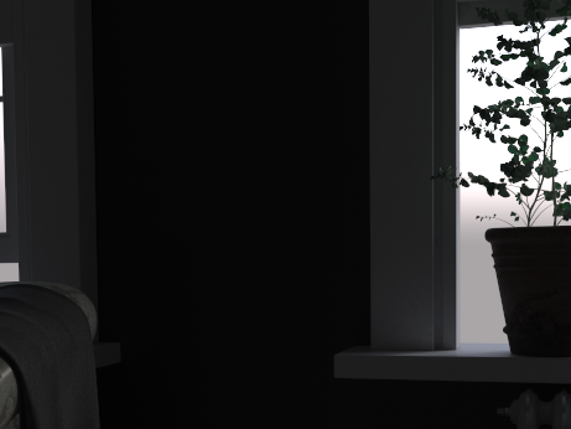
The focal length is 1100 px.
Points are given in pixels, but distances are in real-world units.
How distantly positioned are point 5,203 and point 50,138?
0.31 m

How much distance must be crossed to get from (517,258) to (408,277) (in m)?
0.35

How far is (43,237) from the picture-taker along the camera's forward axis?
11.5 ft

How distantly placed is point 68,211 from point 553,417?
1.60 metres

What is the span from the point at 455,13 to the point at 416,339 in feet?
3.03

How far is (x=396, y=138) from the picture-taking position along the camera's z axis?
3236mm

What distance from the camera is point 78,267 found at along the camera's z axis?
348 cm

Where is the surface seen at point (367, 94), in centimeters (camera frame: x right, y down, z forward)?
(24, -35, 340)

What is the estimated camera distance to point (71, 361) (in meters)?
2.46

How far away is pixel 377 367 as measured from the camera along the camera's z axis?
10.1 ft

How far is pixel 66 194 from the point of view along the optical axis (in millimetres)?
3498

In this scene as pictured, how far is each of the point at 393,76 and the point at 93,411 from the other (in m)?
1.34

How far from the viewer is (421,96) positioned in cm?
322

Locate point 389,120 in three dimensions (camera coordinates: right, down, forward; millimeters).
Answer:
(293, -263, 3242)

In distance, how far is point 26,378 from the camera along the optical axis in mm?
2209

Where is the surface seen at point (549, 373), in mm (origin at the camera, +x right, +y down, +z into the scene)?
(690, 421, 2953)

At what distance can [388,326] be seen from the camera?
10.6ft
